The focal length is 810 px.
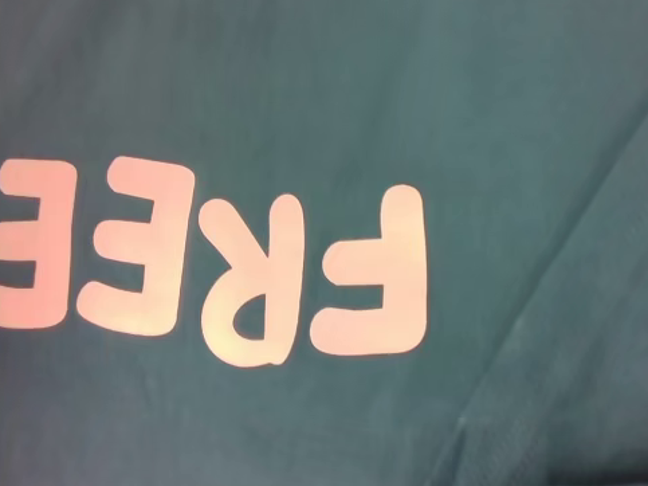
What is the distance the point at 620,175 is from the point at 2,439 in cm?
20.9

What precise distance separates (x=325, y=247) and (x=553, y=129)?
0.074m

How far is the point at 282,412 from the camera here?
0.789 ft

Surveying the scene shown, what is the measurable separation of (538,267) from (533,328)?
0.054 feet

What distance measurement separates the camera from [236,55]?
260 millimetres

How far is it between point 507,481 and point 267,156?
0.118 metres

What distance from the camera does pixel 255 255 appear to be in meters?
0.250

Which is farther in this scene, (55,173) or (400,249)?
(55,173)

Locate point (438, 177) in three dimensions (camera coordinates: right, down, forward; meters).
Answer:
(0.033, -0.019, 0.232)

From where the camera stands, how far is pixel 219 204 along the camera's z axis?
0.840ft

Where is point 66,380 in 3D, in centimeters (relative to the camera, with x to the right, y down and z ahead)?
(-8.2, 4.4, 26.8)

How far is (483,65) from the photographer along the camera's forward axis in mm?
231

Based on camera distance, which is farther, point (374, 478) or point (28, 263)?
point (28, 263)

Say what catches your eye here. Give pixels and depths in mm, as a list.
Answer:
- shirt (273, 62): 255 mm

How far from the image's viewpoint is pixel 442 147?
23.3cm

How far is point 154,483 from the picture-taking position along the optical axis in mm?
252

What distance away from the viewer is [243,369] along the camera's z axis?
0.247 m
